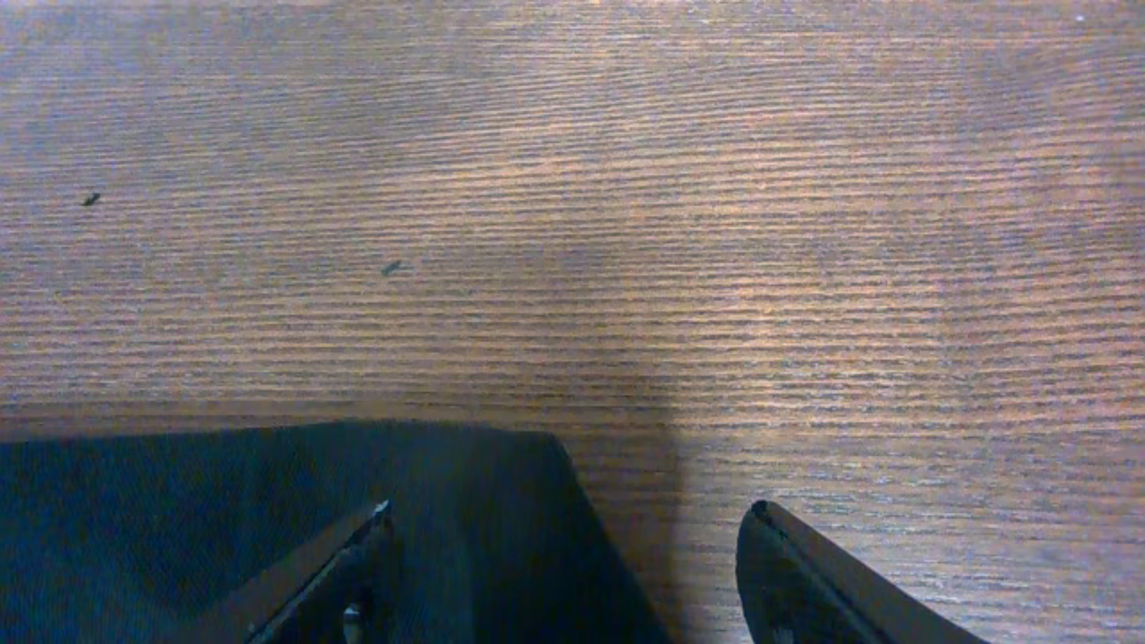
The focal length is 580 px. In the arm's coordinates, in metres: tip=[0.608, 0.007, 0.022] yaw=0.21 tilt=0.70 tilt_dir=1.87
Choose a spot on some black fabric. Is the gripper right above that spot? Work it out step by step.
Black fabric: pixel (149, 517)
Spot straight below the gripper: (574, 524)
Error right in the image ≈ -0.089 m
Error up in the image ≈ 0.000 m
Image right, in the arm's axes = (cos(yaw), sin(yaw)) = (cos(0.21), sin(0.21)) = (0.978, 0.208)
Image up, in the arm's axes = (-sin(yaw), cos(yaw)) = (-0.208, 0.978)
Move = error right × image right + error up × image up = -0.089 × (0.978, 0.208) + 0.000 × (-0.208, 0.978) = (-0.087, -0.019) m
Goal = tip + move = (0.608, 0.007) + (-0.087, -0.019) = (0.521, -0.012) m
Distance to move = √((-0.087)² + (-0.019)²) = 0.089 m
Lined up (within 0.02 m)? 0.089 ≥ 0.02, so no
